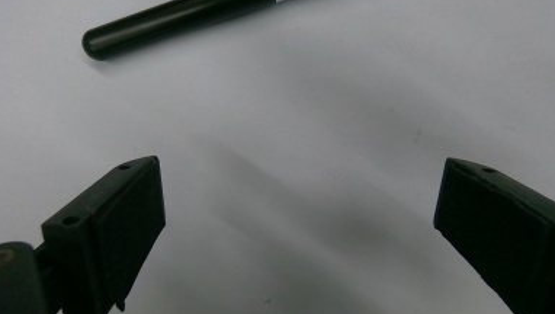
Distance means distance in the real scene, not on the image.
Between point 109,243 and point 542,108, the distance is 0.158 m.
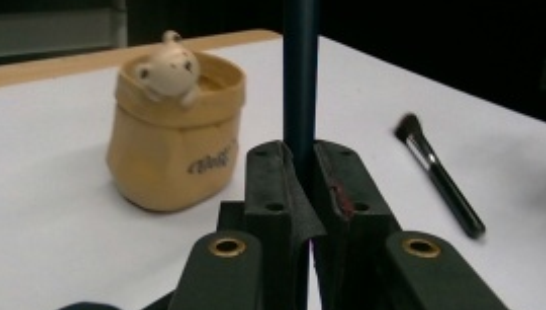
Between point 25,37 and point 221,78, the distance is 1.590 m.
